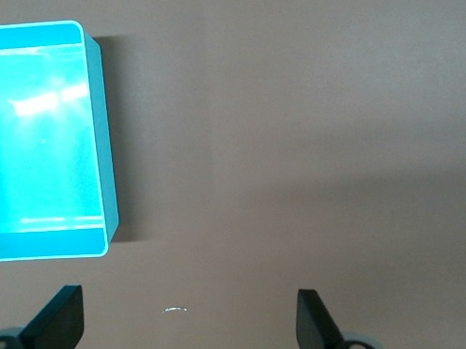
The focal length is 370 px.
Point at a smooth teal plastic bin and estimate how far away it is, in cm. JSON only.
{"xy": [8, 99], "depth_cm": 57.7}
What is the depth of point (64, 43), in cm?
55.7
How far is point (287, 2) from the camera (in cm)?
55.0
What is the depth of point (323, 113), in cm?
58.0
